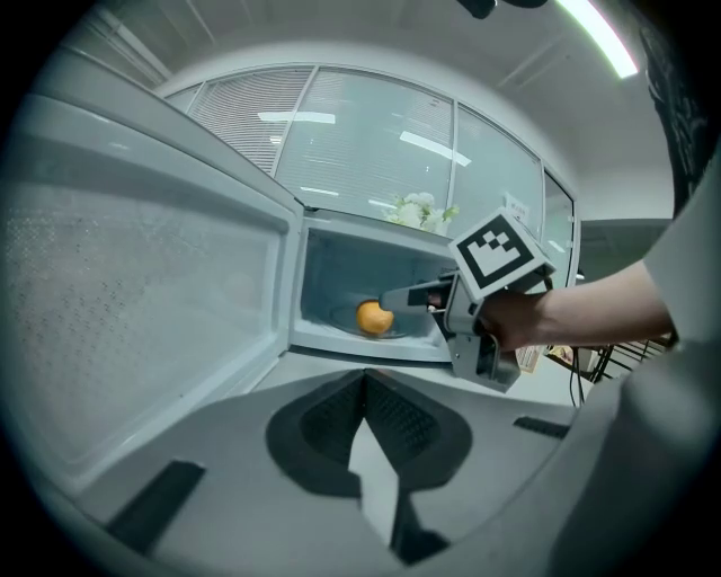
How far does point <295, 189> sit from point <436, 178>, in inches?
33.9 in
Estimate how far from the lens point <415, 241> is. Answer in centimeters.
27.2 cm
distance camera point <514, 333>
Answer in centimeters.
12.5 cm
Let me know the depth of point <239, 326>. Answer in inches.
6.2 in
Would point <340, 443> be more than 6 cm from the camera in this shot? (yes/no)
yes
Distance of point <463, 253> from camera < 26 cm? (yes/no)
yes
